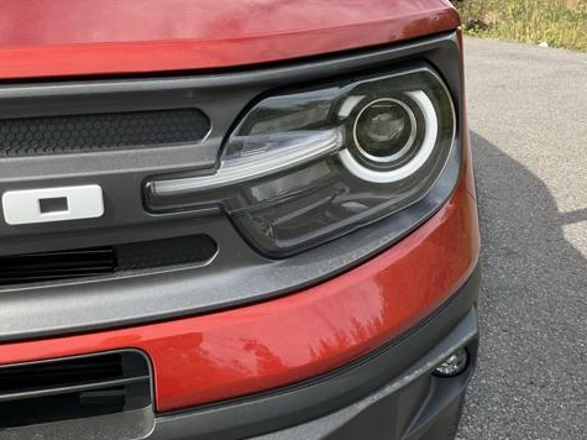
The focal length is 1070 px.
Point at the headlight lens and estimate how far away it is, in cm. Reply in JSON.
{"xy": [324, 161], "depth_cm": 176.1}
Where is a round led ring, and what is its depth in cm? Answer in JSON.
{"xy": [413, 161], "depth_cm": 184.3}
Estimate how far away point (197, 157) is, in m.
1.644
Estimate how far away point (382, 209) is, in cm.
180.1
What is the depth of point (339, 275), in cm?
173.0
